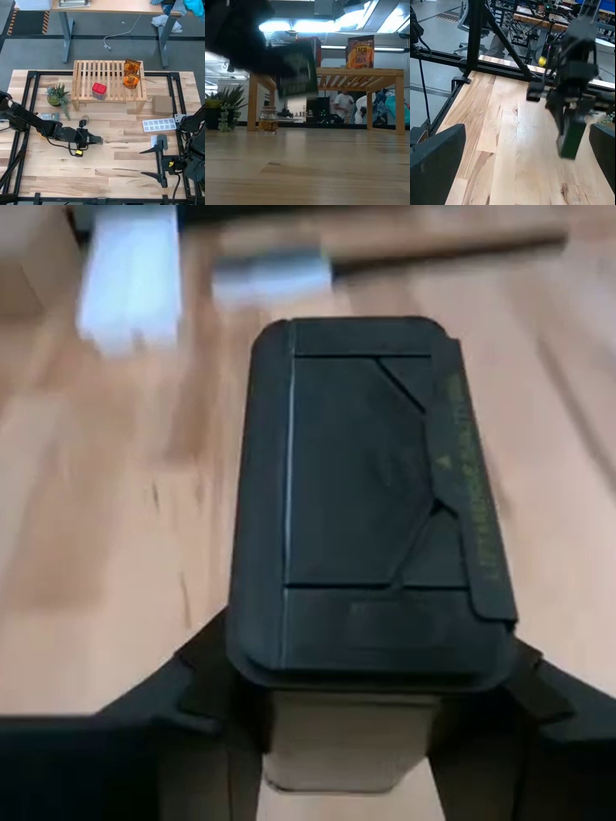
Q1. With the dark grey box @ 379,498 as zero, what's the depth of the spot at pixel 26,330, in millimeters? Roughly is fine.
A1. 316 millimetres.

Q2. From this vantage point, how far off is the spot at pixel 490,678, in millimeters? Roughly is fine.
A2. 62 millimetres.

Q3. How far from the camera would you say the spot at pixel 413,467 is, in millimeters? Roughly is fine.
A3. 77 millimetres.

Q4. Give an estimate of the distance between the spot at pixel 346,578 and the dark grey box @ 379,498. In millimeters, please. Roughly is fine.
A4. 13 millimetres.

Q5. If I'm looking through this camera, how far away is the spot at pixel 426,565, in millimeters? Roughly is fine.
A5. 69 millimetres.

Q6. In the actual world, the spot at pixel 28,462 is how far from the spot at pixel 145,663, in millimeters? Roughly is fine.
A6. 150 millimetres.

